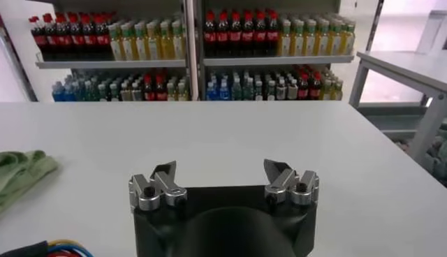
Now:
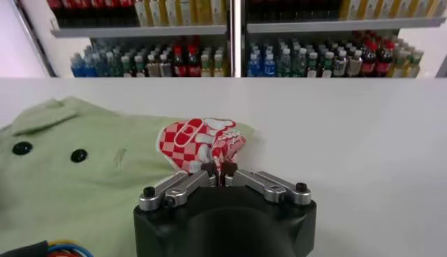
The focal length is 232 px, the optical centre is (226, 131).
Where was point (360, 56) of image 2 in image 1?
[295, 84]
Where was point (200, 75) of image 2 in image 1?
[166, 99]
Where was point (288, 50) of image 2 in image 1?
[238, 79]
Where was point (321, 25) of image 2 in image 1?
[261, 60]
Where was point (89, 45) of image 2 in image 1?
[70, 74]
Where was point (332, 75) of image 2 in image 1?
[275, 99]
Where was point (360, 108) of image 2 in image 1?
[231, 117]
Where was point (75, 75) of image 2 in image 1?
[55, 100]
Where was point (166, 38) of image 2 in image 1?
[139, 69]
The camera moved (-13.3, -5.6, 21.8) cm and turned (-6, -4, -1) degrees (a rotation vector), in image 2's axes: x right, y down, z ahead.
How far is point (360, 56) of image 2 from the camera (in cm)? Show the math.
Match in image 1: (295, 84)
Lens distortion: small
Corrected for the turn = (295, 84) rotated by (6, 4, 1) degrees = (316, 58)
Shift in x = 316 - 360 = -44 px
Pixels from centre = 316 - 226 = 90 px
Depth = (focal length * move right - pixels from centre * move ahead) / shift = (232 * (-13.3) - 90 * 21.8) / (-44) = (-3085.6 - 1962) / (-44) = -5047.6 / (-44) = 114.7 cm
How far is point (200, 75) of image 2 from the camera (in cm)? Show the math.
Match in image 1: (166, 99)
Lens distortion: small
Corrected for the turn = (166, 99) rotated by (6, 4, 1) degrees = (183, 74)
Shift in x = 183 - 200 = -17 px
Pixels from centre = 183 - 226 = -43 px
Depth = (focal length * move right - pixels from centre * move ahead) / shift = (232 * (-13.3) - (-43) * 21.8) / (-17) = (-3085.6 - (-937.4)) / (-17) = -2148.2 / (-17) = 126.4 cm
